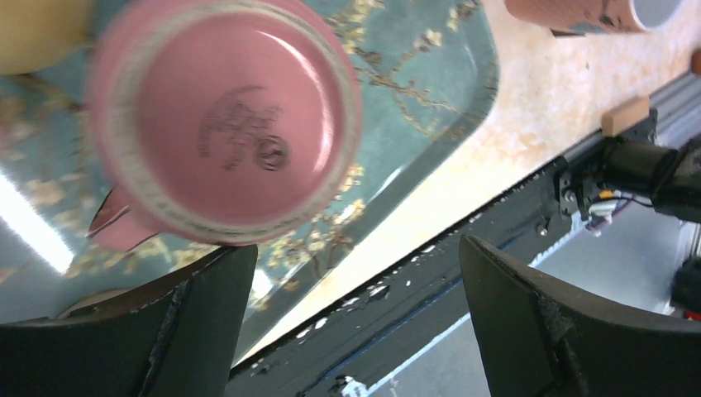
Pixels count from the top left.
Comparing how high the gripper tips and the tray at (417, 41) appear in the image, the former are lower.
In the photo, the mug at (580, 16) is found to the right of the gripper.
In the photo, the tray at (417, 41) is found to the right of the gripper.
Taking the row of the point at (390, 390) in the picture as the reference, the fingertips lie above it.
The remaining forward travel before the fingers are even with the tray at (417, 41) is 18 centimetres.
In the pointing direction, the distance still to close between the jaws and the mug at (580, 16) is 18 centimetres.
